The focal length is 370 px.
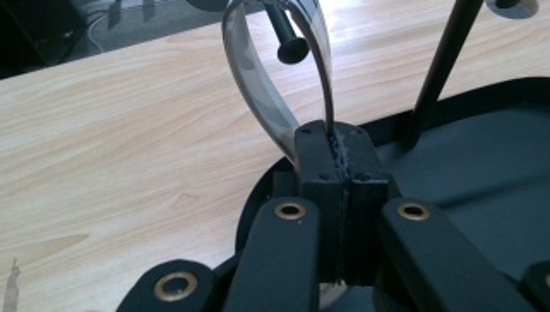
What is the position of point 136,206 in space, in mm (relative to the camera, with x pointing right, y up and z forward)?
(-105, -38, 287)

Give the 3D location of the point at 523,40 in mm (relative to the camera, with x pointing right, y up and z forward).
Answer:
(232, 108, 332)

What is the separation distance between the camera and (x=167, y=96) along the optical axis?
1.125 ft

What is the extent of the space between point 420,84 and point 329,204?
0.27m

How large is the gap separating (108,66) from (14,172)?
128 mm

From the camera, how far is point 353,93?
0.32 m

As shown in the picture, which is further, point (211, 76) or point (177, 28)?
point (177, 28)

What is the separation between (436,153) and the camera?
0.28m

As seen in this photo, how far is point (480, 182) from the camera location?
0.26 meters

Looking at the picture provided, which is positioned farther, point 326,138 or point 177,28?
point 177,28

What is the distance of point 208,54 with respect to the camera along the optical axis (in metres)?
0.37

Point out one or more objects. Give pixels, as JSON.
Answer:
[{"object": "thin band", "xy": [275, 45]}]

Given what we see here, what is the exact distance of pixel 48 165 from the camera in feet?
1.04

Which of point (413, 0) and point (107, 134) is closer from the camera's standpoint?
point (107, 134)

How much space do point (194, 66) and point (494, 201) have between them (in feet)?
0.92

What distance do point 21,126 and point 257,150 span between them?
22.0cm

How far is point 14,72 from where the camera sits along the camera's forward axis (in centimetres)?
117.4

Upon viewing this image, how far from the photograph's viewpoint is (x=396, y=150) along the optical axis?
0.28m
